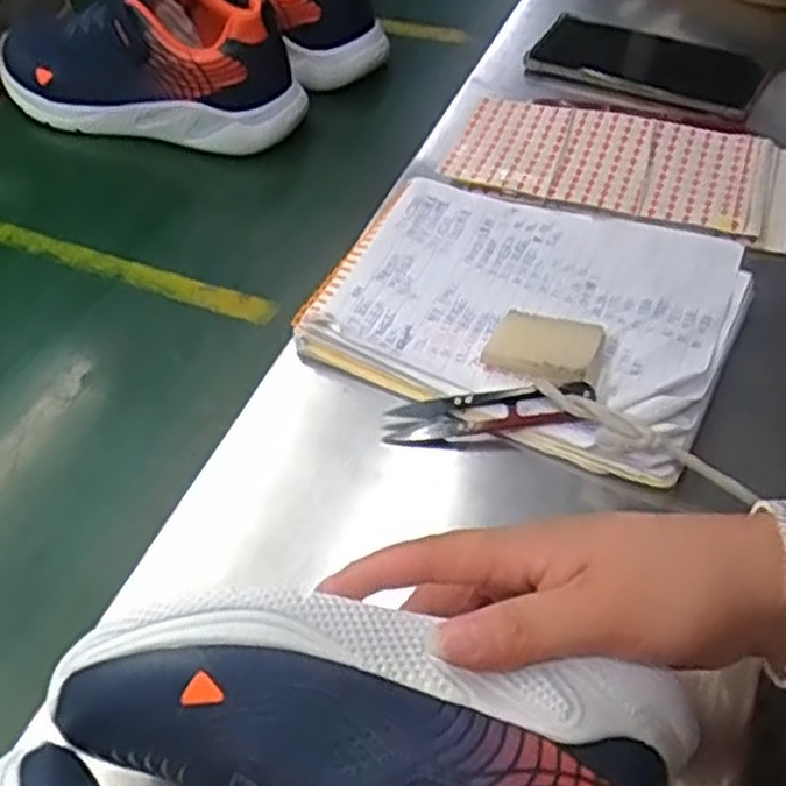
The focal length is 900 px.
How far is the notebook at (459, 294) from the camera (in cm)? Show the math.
Edges: (358, 238), (718, 380)
Actual span ≈ 21.4 cm
Span in pixels = √((718 - 358)² + (380 - 238)²) = 387 px
Depth = focal length × actual span / span in pixels = 900 × 21.4 / 387 = 49.8 cm
